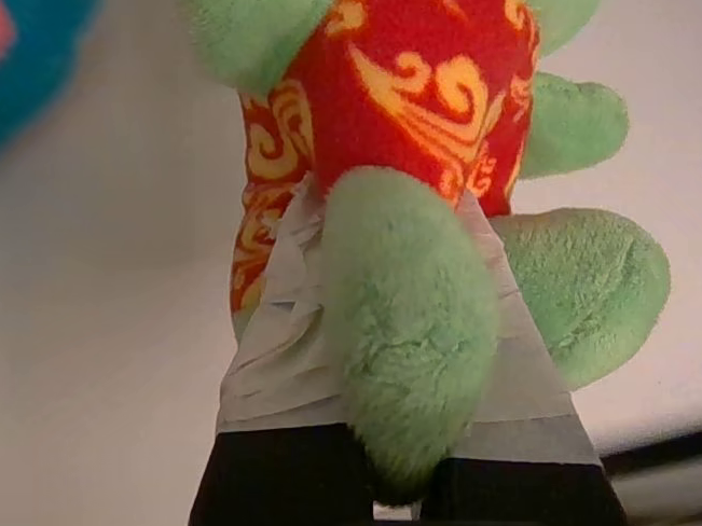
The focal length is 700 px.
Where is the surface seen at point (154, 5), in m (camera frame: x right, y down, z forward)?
(-0.080, -0.105, 0.274)

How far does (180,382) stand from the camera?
214 millimetres

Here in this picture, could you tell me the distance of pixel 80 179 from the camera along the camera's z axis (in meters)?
0.229

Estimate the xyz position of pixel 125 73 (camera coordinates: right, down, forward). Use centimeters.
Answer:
(-8.4, -7.0, 25.1)

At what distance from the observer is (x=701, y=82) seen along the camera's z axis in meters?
0.376

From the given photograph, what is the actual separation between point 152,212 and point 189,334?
0.145ft

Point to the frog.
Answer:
[416,72]

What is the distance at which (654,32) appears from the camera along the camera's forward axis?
385 millimetres

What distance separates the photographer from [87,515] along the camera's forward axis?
0.648ft

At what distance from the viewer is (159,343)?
0.217m

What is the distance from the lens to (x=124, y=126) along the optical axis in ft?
0.791

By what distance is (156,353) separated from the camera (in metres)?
0.216
